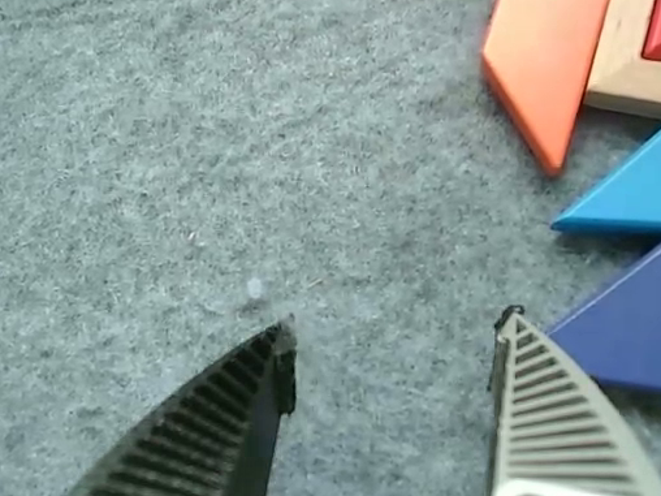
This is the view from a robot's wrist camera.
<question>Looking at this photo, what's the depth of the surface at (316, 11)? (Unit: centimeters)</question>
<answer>16.9</answer>
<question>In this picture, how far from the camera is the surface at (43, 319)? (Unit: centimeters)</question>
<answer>17.4</answer>
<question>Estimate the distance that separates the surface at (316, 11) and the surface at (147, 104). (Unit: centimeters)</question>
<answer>5.8</answer>
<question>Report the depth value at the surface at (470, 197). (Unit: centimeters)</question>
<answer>14.8</answer>
